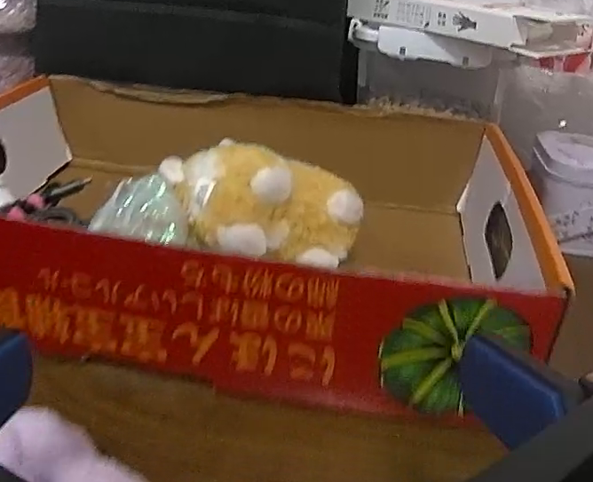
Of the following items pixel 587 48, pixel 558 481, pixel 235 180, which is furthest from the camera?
pixel 587 48

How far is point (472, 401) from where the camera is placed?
0.439ft

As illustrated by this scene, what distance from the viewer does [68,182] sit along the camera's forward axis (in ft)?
1.488

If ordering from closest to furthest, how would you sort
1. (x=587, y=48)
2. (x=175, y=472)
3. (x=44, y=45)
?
(x=175, y=472), (x=587, y=48), (x=44, y=45)

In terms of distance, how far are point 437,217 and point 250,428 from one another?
242 mm

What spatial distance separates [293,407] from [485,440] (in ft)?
0.265

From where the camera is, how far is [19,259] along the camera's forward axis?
25.3 cm

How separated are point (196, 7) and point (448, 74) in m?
0.183

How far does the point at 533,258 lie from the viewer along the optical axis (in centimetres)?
27.8

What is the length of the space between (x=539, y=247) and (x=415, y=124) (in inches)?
7.10

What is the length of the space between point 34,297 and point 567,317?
10.82 inches

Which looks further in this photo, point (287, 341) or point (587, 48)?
point (587, 48)

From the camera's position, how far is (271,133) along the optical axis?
1.473 feet

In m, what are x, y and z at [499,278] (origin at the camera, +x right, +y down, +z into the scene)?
(0.103, 0.020, 0.323)

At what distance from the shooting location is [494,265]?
0.337m

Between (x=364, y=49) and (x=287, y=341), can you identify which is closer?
(x=287, y=341)

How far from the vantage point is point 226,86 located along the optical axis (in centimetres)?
45.9

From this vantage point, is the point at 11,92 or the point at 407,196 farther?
the point at 407,196

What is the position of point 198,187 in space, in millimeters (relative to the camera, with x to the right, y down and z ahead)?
(-45, -24, 300)

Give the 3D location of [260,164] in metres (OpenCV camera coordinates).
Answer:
(-0.017, -0.035, 0.305)

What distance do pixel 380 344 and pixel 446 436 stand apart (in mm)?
52

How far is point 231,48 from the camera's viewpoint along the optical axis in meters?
0.448

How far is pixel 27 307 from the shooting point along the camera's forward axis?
266 millimetres
